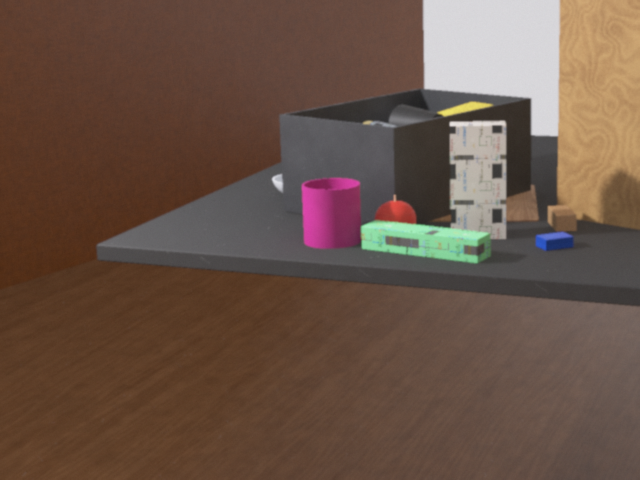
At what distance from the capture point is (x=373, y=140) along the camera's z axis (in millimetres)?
2036

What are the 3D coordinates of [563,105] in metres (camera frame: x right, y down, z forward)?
(0.399, -0.221, 2.064)

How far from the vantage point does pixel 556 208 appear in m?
2.051

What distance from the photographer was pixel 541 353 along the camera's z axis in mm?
4171

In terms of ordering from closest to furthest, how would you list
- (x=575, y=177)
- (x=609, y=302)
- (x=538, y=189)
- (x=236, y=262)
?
(x=609, y=302) → (x=236, y=262) → (x=575, y=177) → (x=538, y=189)

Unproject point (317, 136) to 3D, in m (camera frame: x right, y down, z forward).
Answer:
(-0.004, -0.175, 2.123)

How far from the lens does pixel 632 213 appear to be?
201.1 centimetres

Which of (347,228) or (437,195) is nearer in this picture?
(347,228)

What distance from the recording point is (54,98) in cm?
524.4

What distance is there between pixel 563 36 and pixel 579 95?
0.325 ft

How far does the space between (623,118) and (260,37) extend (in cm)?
442.3

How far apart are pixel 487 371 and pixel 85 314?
1.613 meters

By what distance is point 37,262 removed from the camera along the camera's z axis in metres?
5.279

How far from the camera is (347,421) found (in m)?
3.670

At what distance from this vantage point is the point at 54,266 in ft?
17.576

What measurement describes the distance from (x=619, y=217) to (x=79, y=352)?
2.698 m

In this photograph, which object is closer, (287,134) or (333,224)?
(333,224)
